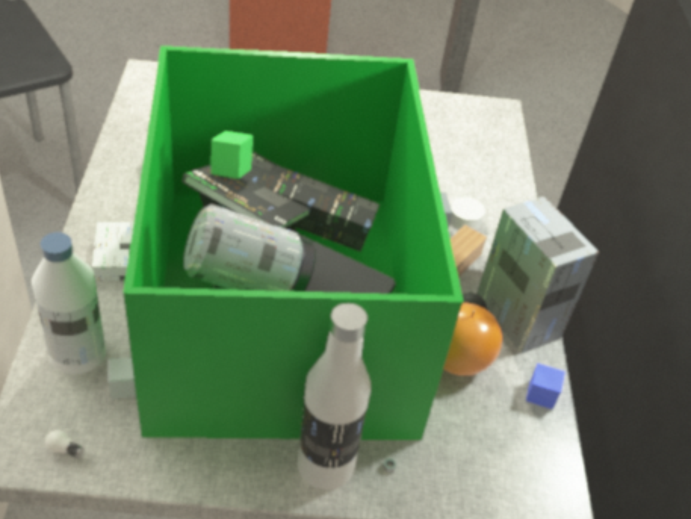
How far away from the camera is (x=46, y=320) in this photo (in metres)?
0.892

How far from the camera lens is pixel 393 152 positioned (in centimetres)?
113.7

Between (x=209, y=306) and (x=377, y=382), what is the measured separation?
0.194 metres

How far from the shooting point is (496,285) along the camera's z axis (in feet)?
3.434

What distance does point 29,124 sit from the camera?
271.3 cm

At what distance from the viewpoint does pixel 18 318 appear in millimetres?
1762

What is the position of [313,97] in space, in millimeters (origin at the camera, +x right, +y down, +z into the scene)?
(-39, -199, 1086)

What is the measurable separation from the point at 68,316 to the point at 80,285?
0.038m

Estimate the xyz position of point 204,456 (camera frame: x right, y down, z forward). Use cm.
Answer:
(-14.6, 20.4, 88.8)

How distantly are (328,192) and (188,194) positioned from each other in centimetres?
24.7

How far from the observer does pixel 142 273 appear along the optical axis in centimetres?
82.8

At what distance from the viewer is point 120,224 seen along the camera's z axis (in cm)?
109.0

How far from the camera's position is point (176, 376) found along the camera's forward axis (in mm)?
828

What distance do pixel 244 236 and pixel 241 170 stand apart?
0.511ft
